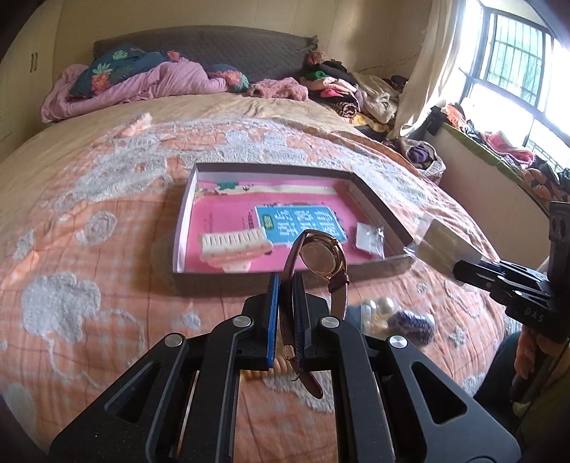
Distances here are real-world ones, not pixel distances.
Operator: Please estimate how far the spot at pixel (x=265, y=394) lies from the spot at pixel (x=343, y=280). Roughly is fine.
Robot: 0.12m
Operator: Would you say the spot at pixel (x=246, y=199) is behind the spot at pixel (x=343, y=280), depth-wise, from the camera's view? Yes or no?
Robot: yes
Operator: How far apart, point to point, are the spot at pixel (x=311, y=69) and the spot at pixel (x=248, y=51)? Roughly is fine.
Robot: 0.58m
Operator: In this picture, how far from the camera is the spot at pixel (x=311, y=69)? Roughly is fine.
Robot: 1.56m
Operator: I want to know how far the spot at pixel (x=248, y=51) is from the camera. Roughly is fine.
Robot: 1.44m
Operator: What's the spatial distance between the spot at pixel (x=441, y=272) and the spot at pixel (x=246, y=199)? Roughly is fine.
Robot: 0.28m
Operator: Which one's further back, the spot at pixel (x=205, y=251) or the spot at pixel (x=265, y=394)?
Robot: the spot at pixel (x=205, y=251)
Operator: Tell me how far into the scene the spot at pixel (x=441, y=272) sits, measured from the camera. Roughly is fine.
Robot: 0.16m
